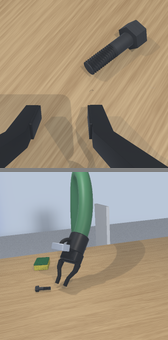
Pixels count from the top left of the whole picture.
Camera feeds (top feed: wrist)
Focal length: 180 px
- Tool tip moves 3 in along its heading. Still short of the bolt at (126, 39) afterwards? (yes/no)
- No
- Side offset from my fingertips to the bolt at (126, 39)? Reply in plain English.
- The lateral move that lines the hand up with the bolt at (126, 39) is 2 in right.
